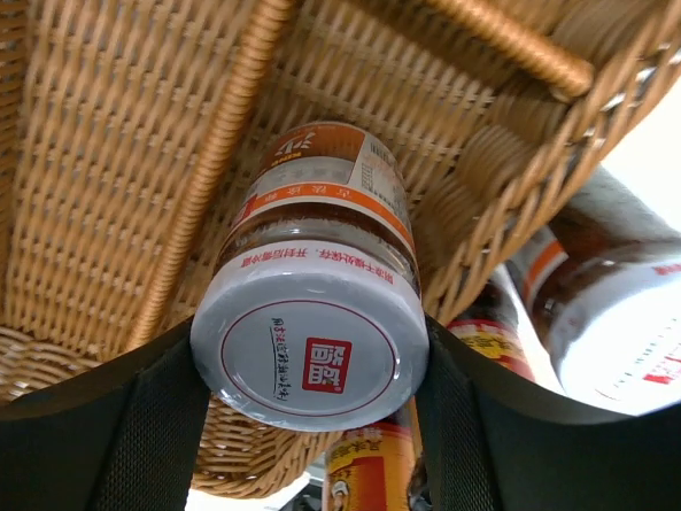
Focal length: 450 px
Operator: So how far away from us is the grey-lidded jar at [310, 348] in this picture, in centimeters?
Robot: 11.0 cm.
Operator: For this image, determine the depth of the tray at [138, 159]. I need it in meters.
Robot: 0.195 m.
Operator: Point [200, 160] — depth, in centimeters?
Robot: 14.2 cm.
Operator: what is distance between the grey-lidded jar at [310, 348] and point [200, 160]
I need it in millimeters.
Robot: 72 mm.
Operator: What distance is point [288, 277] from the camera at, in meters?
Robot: 0.101 m.
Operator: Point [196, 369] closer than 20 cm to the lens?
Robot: Yes.
